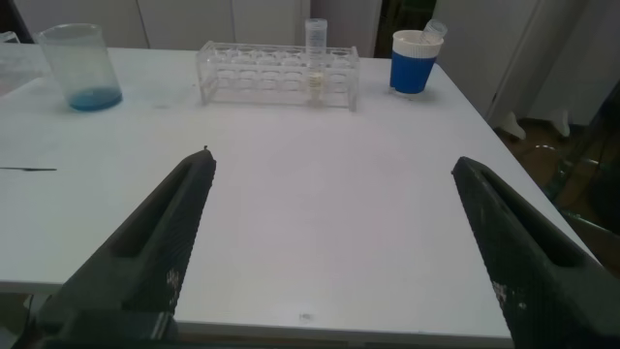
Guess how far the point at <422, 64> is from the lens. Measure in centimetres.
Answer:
48.7 cm
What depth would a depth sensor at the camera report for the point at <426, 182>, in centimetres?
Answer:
35.8 cm
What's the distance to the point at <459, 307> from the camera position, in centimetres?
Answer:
24.2 cm
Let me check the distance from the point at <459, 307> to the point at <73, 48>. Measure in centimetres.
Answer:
52.6 cm
